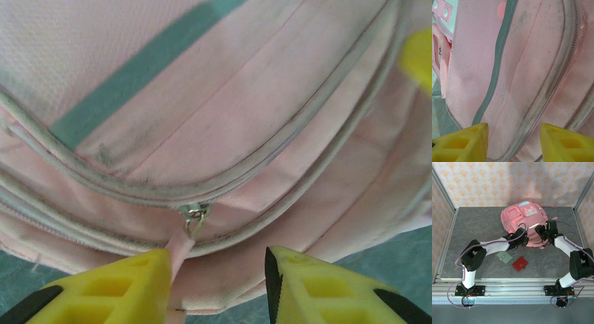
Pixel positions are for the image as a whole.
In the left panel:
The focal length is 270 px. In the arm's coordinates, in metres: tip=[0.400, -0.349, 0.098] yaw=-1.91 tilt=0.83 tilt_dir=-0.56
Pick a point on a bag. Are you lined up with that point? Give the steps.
Bag: pixel (236, 101)
Going straight down, the gripper lands at: (199, 260)
Error right in the image: about 0.007 m
Error up in the image: about 0.061 m
Image right, in the arm's axes = (cos(yaw), sin(yaw)) = (cos(-1.91), sin(-1.91)) = (-0.333, -0.943)
Image up, in the arm's axes = (-sin(yaw), cos(yaw)) = (0.943, -0.333)
Move = error right * image right + error up * image up = 0.007 * (-0.333, -0.943) + 0.061 * (0.943, -0.333) = (0.055, -0.027) m
Target = tip + move = (0.400, -0.349) + (0.055, -0.027) = (0.455, -0.376) m
Distance to move = sqrt(0.055^2 + (-0.027)^2) = 0.061 m
Lined up (within 0.02 m)? 0.061 >= 0.02, so no
